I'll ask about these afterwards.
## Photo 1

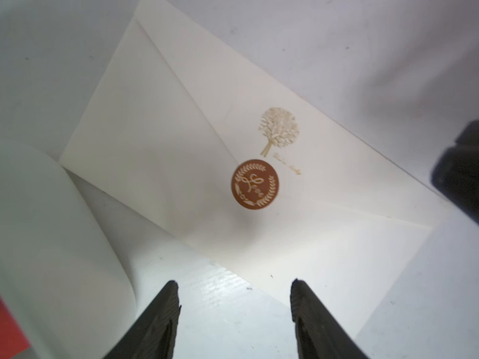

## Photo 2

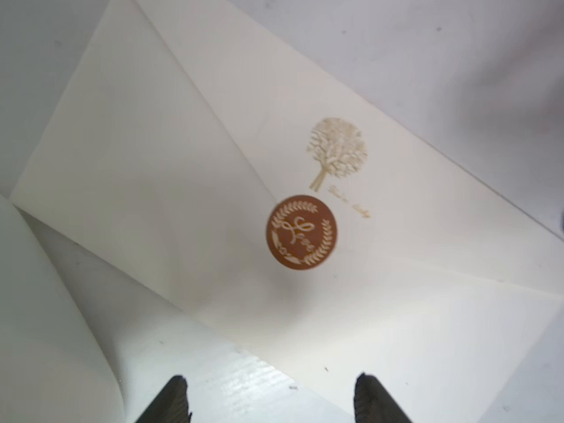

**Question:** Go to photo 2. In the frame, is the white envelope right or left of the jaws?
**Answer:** left

